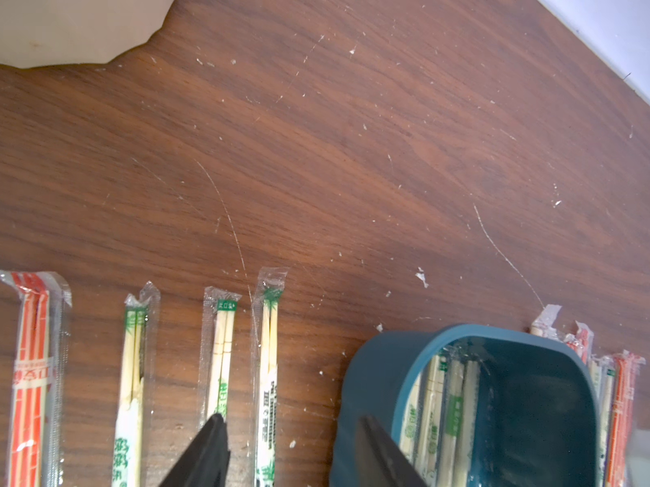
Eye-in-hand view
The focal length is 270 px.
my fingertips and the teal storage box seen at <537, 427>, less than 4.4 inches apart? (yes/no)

No.

